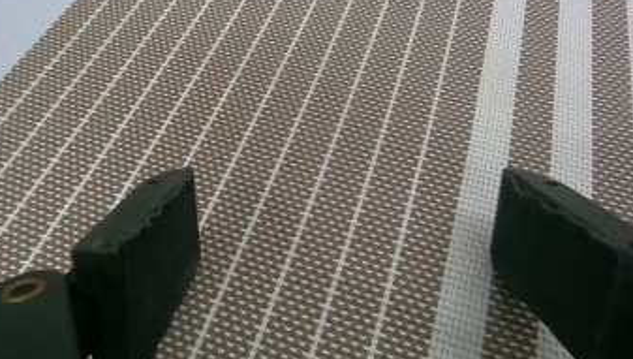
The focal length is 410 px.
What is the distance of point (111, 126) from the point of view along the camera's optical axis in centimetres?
12.4

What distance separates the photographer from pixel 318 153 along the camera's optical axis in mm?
120

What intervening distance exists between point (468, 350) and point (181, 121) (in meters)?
0.100

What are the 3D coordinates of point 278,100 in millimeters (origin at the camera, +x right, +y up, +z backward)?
(-12, 25, -129)

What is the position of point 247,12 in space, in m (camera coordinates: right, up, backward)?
(-0.026, 0.062, -0.148)

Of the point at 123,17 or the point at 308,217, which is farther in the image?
the point at 123,17

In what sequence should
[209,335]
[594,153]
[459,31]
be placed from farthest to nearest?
[459,31]
[594,153]
[209,335]

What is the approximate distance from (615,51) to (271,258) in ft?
0.436

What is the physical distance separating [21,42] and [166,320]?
0.420ft

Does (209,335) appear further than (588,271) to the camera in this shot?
Yes

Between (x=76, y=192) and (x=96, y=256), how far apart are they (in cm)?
6.4

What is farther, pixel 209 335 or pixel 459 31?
pixel 459 31

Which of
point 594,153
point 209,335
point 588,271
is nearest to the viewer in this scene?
point 588,271

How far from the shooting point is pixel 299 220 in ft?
0.361

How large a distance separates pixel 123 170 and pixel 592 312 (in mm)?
114

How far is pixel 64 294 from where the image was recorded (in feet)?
0.190

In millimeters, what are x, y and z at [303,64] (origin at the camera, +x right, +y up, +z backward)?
(-4, 39, -136)

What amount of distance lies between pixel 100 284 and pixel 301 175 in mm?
64

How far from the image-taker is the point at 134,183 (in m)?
0.115

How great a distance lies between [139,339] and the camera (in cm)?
6.6

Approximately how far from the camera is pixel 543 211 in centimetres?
7.4

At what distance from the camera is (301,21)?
5.73 inches

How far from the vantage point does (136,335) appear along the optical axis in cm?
6.5
